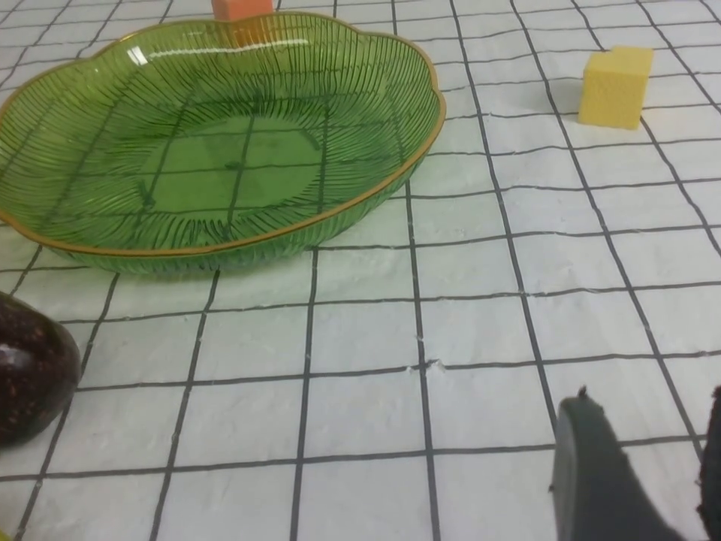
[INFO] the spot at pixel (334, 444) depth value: 25.2 cm
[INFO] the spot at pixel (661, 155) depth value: 37.4 cm
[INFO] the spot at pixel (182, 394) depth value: 27.7 cm
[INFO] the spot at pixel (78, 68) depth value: 42.8 cm
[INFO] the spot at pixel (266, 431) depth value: 25.9 cm
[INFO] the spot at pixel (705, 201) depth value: 33.9 cm
